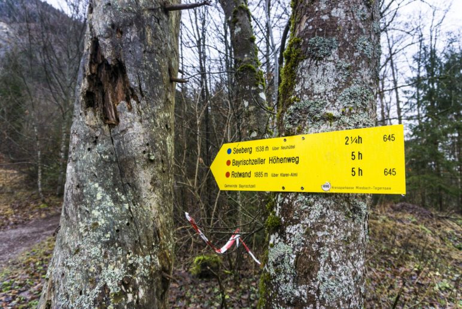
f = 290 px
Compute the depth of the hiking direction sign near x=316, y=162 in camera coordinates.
Close to 84.8 centimetres.
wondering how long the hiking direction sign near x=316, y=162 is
56.0 centimetres.
